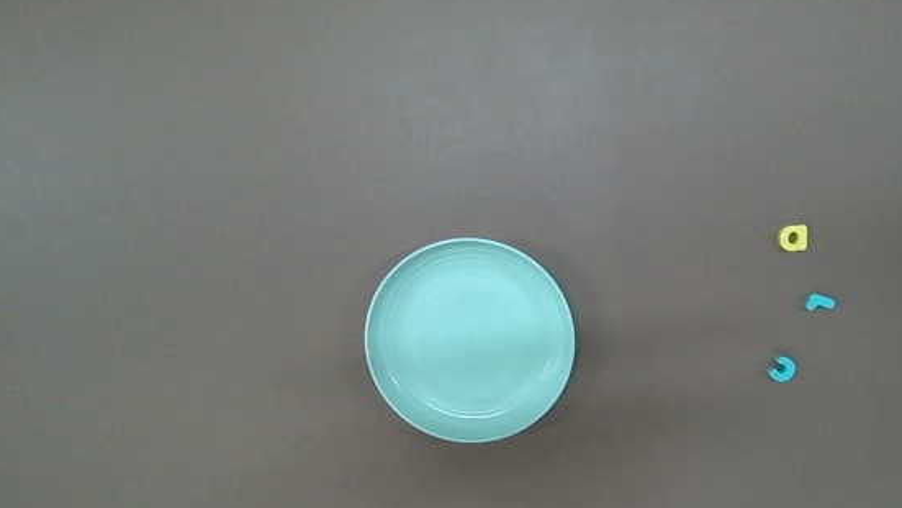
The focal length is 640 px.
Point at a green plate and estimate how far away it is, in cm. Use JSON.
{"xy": [470, 338], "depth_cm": 61.7}
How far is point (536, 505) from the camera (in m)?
0.652
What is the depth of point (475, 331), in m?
0.616
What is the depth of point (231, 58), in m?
0.577
